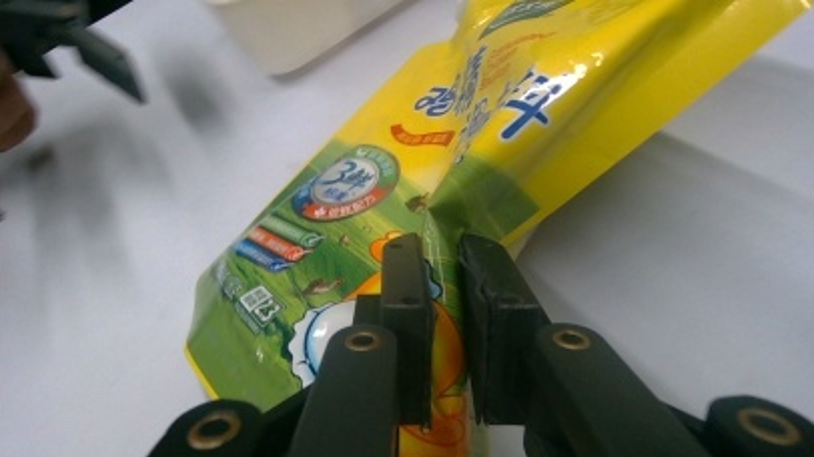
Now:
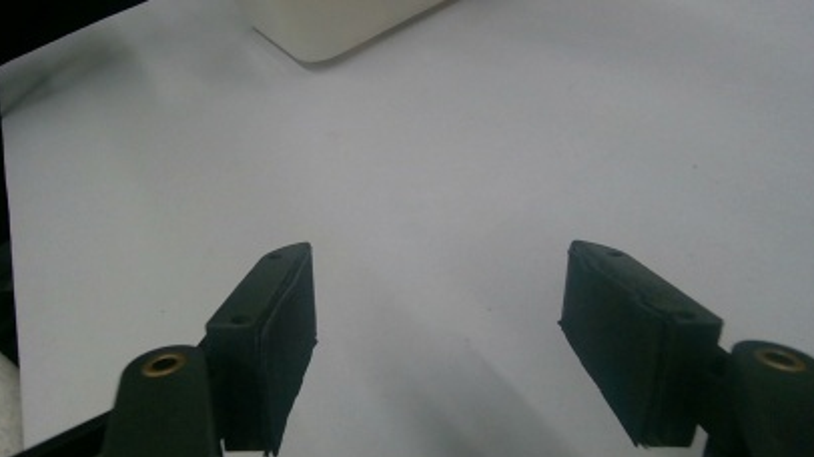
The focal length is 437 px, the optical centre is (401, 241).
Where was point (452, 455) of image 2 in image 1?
out of view
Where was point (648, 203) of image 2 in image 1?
[630, 264]
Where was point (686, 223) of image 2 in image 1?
[673, 294]
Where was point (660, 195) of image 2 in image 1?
[646, 253]
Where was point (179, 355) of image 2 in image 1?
on the gripper
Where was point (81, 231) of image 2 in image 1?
[51, 280]
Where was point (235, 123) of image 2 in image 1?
[200, 151]
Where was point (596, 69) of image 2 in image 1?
hidden
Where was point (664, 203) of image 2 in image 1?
[649, 265]
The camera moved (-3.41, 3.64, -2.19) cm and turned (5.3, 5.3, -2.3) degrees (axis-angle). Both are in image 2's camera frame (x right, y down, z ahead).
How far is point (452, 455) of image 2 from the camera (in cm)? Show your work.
Same point in image 1: out of view, so can't triangulate
Estimated depth ≈ 12.1 cm
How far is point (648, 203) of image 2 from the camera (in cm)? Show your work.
Same point in image 1: (630, 264)
Lens distortion: small
Without the rotation = (630, 264) rotated by (-5.3, -5.3, 2.3) degrees = (581, 311)
Disparity in y = 311 - 203 = 108 px
Pixels from centre = 311 - 241 = 70 px
Depth = (focal length · move down - pixels from centre · move ahead) / disparity = (437 · 3.64 - 70 · (-2.19)) / 108 = (1590.68 - (-153.3)) / 108 = 1743.98 / 108 = 16.1 cm
